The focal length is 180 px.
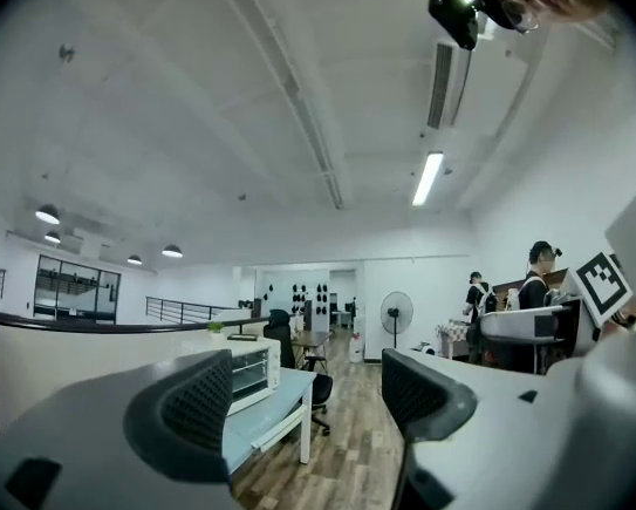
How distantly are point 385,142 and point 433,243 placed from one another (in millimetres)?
2228

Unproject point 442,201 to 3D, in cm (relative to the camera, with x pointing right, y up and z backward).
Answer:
(261.6, 115.6, -328.0)

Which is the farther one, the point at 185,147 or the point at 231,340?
the point at 185,147

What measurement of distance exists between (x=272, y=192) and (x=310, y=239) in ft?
4.35

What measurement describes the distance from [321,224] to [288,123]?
2.24m

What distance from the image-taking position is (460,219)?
10.938ft

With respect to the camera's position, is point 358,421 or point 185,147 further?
point 185,147

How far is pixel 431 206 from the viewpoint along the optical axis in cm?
351.6

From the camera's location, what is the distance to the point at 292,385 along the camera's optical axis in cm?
84.2

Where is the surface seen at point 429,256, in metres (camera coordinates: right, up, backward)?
(2.268, -0.005, -3.312)

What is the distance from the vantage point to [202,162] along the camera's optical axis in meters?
2.61

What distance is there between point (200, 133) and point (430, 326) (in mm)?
5107

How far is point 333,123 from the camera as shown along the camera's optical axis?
2.03 metres

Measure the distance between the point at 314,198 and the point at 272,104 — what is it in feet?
7.35

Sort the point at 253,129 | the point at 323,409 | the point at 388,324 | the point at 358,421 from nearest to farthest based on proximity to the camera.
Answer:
the point at 358,421
the point at 323,409
the point at 253,129
the point at 388,324

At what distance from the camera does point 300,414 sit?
59.2 cm

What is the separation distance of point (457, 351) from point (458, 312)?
905mm

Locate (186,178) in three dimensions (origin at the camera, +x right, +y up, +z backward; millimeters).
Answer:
(-2607, 1572, -2913)

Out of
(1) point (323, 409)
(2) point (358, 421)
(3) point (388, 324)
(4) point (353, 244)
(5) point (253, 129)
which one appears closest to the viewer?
(2) point (358, 421)

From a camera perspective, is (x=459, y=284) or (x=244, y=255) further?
(x=244, y=255)

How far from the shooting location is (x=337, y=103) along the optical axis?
180.1 cm

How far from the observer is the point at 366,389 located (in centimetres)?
201.5

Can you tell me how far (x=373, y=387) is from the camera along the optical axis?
6.790ft
